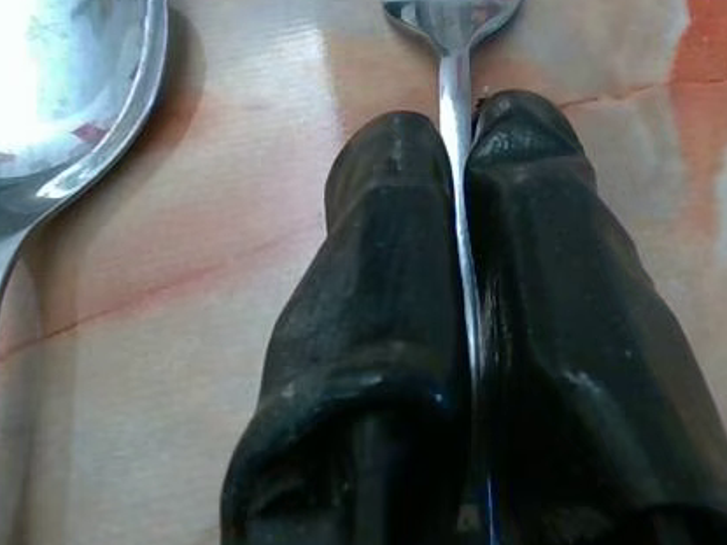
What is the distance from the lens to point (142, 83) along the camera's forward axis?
0.358 ft

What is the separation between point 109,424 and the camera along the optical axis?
0.097m

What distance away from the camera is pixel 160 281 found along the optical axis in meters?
0.104

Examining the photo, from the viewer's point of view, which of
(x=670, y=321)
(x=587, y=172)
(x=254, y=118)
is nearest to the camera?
(x=670, y=321)

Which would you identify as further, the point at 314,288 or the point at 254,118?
the point at 254,118

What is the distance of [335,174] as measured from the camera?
10.5 centimetres

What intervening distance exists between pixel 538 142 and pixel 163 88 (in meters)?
0.061

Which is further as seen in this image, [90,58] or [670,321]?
[90,58]

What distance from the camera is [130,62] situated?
4.34 inches

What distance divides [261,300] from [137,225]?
22 mm

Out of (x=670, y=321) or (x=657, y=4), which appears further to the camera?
(x=657, y=4)

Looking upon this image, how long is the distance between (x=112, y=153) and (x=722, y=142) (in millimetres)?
94

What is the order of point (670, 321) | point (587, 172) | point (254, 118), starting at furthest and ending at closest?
point (254, 118)
point (587, 172)
point (670, 321)

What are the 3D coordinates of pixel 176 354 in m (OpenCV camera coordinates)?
(-0.025, 0.011, 0.100)

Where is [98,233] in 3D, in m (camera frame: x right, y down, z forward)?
(-0.038, -0.006, 0.107)

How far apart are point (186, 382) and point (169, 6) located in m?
0.066

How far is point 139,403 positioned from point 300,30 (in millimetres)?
65

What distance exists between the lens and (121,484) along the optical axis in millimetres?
94

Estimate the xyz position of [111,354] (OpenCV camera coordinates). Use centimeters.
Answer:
(-3.4, 1.1, 10.0)

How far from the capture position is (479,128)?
10.7cm

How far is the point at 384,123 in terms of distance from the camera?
10.3cm

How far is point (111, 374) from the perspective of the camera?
3.89 inches

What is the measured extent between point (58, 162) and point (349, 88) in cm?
4.5
